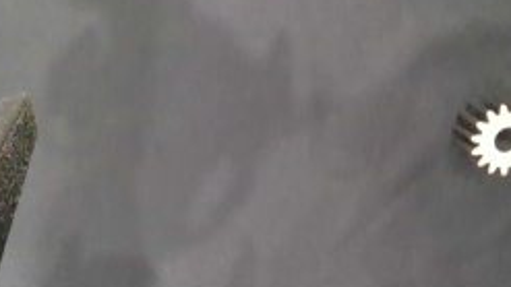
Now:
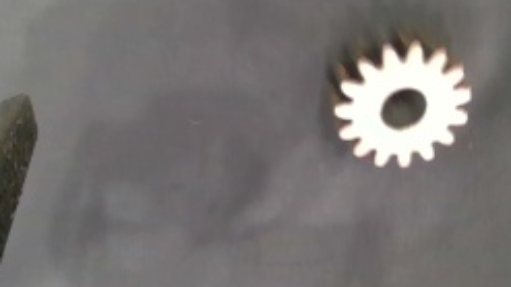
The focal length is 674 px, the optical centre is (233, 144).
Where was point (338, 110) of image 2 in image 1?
[472, 137]
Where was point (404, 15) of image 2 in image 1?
[501, 91]
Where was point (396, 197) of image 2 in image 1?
[485, 204]
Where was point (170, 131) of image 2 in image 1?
[362, 149]
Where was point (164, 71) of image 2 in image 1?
[366, 111]
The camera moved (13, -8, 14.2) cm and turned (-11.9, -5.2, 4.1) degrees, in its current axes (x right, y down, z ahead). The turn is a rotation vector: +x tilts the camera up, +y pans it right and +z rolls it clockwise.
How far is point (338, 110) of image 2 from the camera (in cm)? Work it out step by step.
In image 1: (472, 137)
Lens distortion: small
With the camera's turn undone = (472, 137) rotated by (11.9, 5.2, -4.1) degrees = (545, -29)
Shift in x = 545 − 338 = 207 px
Pixels from centre = 545 − 233 = 312 px
Depth = (focal length × move right − pixels from centre × move ahead) / shift = (674 × 13 − 312 × 14.2) / 207 = (8762 − 4430.4) / 207 = 4331.6 / 207 = 20.9 cm
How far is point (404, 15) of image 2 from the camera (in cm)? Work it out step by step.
In image 1: (501, 91)
Lens distortion: small
With the camera's turn undone = (501, 91) rotated by (11.9, 5.2, -4.1) degrees = (578, -83)
Shift in x = 578 − 404 = 174 px
Pixels from centre = 578 − 233 = 345 px
Depth = (focal length × move right − pixels from centre × move ahead) / shift = (674 × 13 − 345 × 14.2) / 174 = (8762 − 4899) / 174 = 3863 / 174 = 22.2 cm
